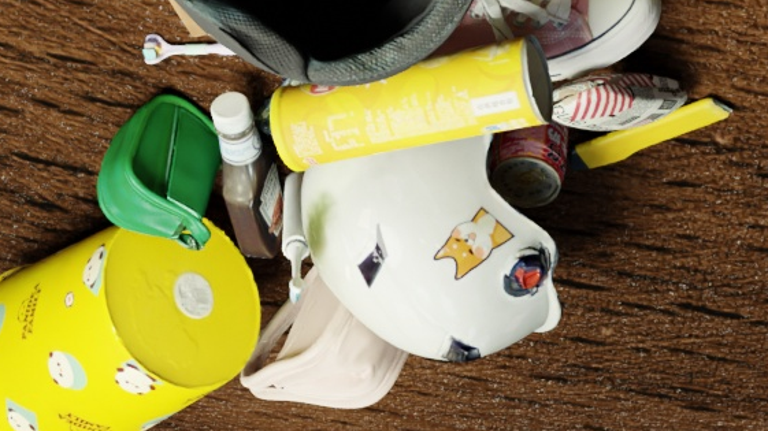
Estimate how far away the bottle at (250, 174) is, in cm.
120.7
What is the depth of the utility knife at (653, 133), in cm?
112.9
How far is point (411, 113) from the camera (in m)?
0.943
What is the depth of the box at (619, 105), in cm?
104.8
